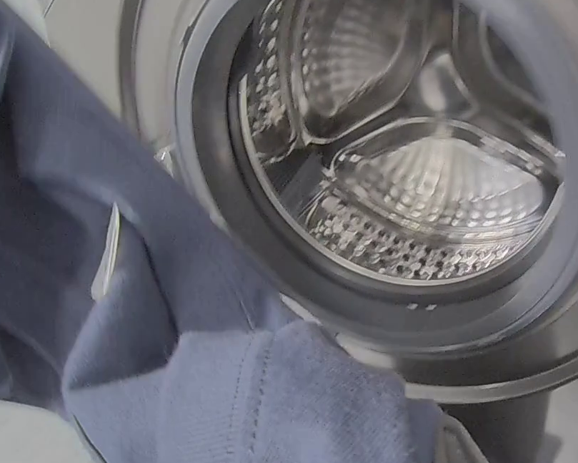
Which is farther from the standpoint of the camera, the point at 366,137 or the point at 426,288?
the point at 366,137

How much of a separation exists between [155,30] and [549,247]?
332 millimetres

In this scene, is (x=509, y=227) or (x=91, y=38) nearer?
(x=91, y=38)

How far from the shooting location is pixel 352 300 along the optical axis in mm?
372

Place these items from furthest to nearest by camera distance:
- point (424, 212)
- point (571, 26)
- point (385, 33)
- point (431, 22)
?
point (424, 212), point (385, 33), point (431, 22), point (571, 26)

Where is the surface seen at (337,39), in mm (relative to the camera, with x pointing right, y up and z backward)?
(58, 275, -498)

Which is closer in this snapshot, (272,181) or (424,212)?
(272,181)

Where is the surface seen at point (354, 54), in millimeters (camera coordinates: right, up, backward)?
(82, 253, -496)

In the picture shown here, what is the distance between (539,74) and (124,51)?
1.057 feet

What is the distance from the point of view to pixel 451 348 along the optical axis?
0.908ft

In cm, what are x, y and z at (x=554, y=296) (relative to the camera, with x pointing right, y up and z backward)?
(17.0, -4.5, -19.9)

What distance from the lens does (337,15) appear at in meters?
0.477

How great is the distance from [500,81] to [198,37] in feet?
1.157

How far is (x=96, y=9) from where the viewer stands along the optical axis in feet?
0.977

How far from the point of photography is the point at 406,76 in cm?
45.8

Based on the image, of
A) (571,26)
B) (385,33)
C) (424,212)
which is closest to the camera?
(571,26)

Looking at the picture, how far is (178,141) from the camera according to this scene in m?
0.329

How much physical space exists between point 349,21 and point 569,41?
0.402 meters

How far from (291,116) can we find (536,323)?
50.6 cm

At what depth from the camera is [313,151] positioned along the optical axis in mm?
614

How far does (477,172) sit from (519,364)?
0.311 metres

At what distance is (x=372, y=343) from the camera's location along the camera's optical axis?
33.1 cm

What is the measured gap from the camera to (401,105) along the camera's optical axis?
1.622 ft
